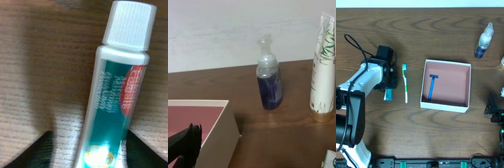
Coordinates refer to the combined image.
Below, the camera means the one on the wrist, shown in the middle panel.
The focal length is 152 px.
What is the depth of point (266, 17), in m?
0.509
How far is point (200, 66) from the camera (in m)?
0.604
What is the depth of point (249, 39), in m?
0.549
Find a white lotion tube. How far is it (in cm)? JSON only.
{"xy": [323, 74], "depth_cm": 26.5}
